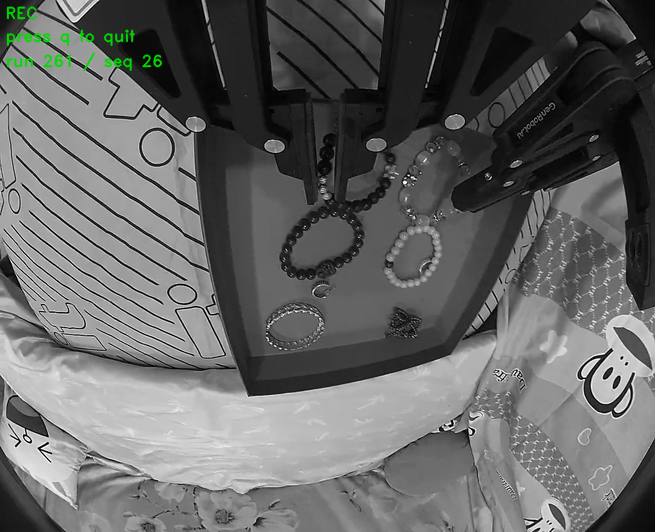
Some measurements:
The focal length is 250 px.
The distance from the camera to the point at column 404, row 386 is 308 mm.
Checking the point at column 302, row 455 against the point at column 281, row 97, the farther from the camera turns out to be the point at column 302, row 455.
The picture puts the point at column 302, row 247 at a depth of 190 mm.
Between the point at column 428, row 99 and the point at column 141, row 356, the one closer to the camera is the point at column 428, row 99.
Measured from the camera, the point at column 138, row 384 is 197 mm away.
